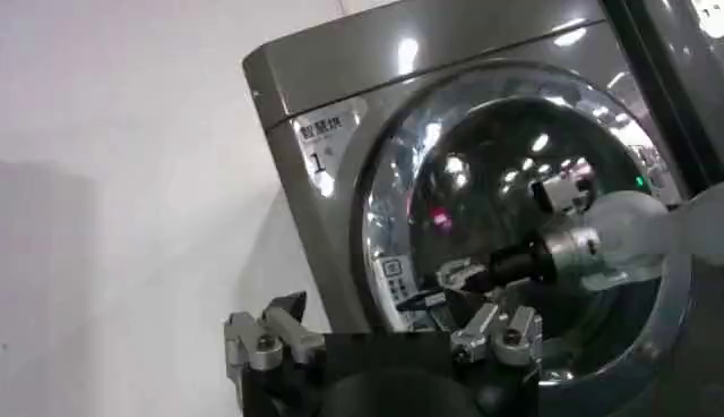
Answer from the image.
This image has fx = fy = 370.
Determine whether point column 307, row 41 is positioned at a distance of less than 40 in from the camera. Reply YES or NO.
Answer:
YES
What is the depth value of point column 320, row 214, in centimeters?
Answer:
58.1 cm.
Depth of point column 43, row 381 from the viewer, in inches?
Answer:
Looks like 43.4 in.
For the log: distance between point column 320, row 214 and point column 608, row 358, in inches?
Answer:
Just about 19.7 in.
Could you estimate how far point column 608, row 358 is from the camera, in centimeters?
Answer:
It's roughly 57.8 cm from the lens.
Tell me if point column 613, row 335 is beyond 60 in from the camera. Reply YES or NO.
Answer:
NO
